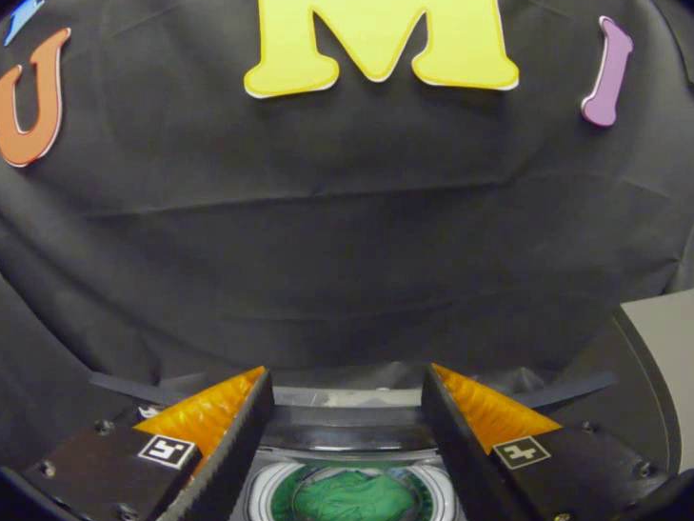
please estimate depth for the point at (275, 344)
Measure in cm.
79.4 cm

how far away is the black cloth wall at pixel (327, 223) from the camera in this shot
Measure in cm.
50.9 cm

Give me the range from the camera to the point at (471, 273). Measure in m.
0.643 m

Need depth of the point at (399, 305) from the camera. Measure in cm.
69.9 cm

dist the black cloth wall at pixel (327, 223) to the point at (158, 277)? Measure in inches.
15.6 in

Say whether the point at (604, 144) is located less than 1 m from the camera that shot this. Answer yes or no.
yes

